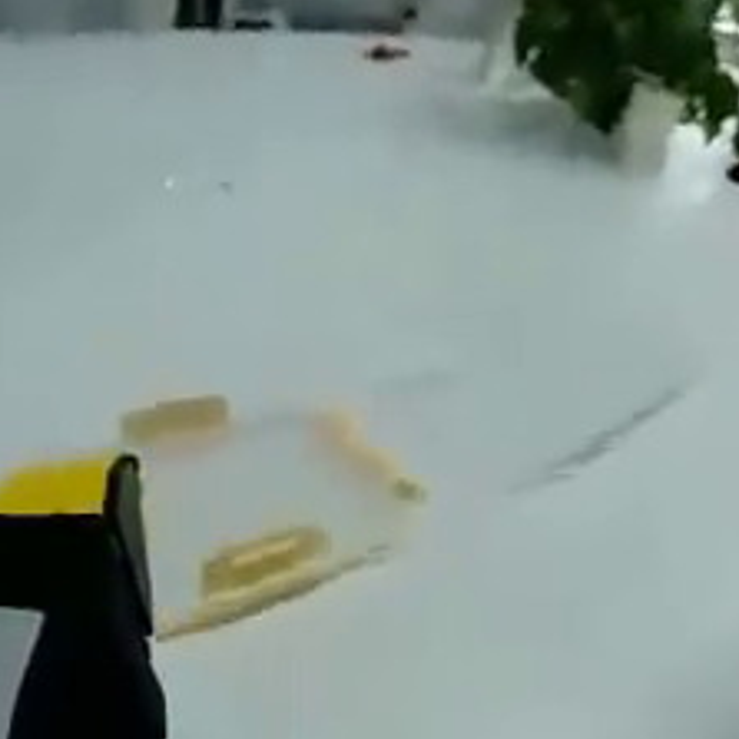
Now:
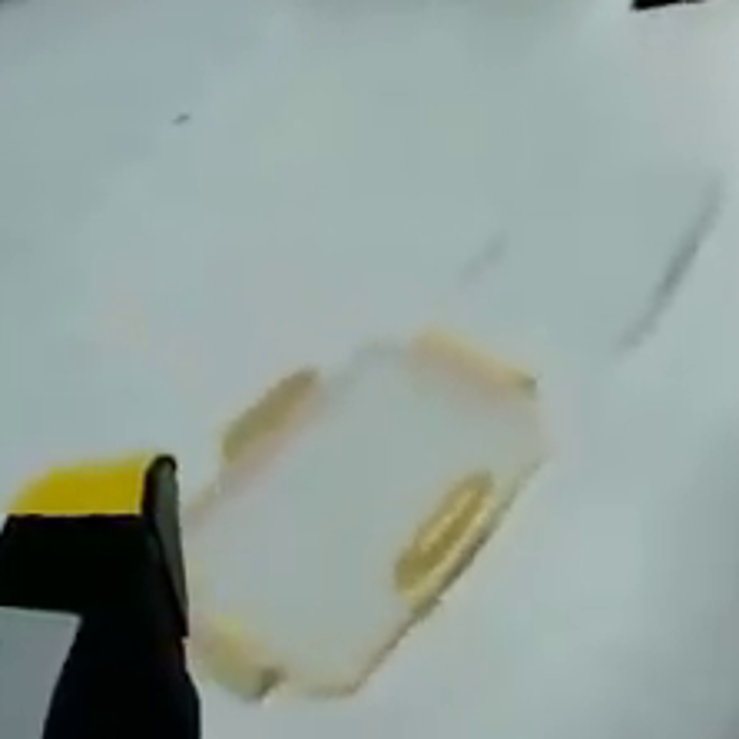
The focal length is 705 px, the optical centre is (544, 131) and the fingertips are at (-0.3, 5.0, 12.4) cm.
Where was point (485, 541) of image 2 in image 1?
[306, 591]
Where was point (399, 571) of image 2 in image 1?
[207, 570]
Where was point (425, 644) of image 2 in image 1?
[209, 645]
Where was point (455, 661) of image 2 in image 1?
[235, 674]
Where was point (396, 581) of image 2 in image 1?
[202, 577]
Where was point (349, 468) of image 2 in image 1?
[220, 490]
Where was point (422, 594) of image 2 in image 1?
[226, 604]
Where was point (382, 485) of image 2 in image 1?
[241, 514]
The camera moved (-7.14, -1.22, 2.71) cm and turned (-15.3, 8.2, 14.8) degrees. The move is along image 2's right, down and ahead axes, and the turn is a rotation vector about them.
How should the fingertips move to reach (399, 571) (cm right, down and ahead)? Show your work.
Same point in image 1: (207, 570)
Lens distortion: too large to triangulate
Depth by eye ≈ 21.5 cm
Right of the camera ≈ -5.2 cm
Down from the camera ≈ 15.9 cm
Offset = (right, down, depth) - fingertips = (-5.2, 15.9, 21.5) - (-0.3, 5.0, 12.4) = (-4.9, 10.9, 9.1) cm
Between the fingers? no
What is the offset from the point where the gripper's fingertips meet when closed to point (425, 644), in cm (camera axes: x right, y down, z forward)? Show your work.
Same point in image 1: (209, 645)
Lens distortion: too large to triangulate
Depth by eye ≈ 21.2 cm
Right of the camera ≈ -4.5 cm
Down from the camera ≈ 19.4 cm
Offset = (right, down, depth) - fingertips = (-4.5, 19.4, 21.2) - (-0.3, 5.0, 12.4) = (-4.2, 14.4, 8.8) cm
Between the fingers? no
